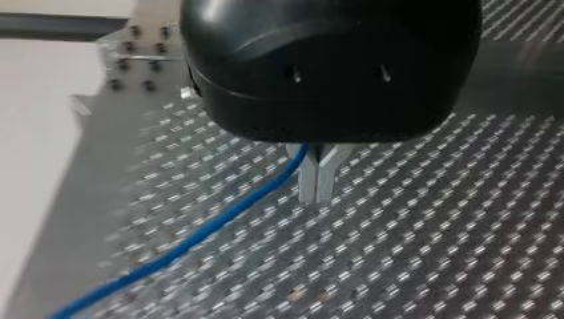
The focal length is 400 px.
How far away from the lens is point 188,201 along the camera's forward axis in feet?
0.966

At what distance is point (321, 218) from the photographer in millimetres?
295

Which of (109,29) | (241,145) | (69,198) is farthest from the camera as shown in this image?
(109,29)

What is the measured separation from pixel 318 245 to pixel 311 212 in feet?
0.090

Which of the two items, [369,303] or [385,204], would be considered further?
[385,204]

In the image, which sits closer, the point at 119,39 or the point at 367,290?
the point at 367,290

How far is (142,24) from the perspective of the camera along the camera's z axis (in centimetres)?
43.7

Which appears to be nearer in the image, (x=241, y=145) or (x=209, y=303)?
(x=209, y=303)

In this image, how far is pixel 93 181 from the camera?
0.983ft

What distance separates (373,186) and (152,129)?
187 millimetres

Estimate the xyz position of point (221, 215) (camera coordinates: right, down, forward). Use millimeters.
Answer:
(-46, 31, 284)

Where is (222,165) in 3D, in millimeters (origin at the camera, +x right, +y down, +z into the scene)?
(-50, -5, 319)

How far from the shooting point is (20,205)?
31.1 centimetres

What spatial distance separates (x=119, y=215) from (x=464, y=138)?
293 millimetres

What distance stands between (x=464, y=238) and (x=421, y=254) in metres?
0.038

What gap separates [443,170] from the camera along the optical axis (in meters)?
0.335

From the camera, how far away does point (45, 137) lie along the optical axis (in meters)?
0.363

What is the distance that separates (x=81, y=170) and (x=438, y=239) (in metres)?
0.268

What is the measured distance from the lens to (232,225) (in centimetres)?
28.5

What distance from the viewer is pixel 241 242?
0.906 ft

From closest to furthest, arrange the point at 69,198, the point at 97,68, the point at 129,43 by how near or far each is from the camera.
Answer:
the point at 69,198, the point at 129,43, the point at 97,68

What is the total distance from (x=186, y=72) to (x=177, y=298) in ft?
0.744

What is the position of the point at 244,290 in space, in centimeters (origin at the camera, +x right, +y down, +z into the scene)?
(-2.7, 7.5, 25.4)
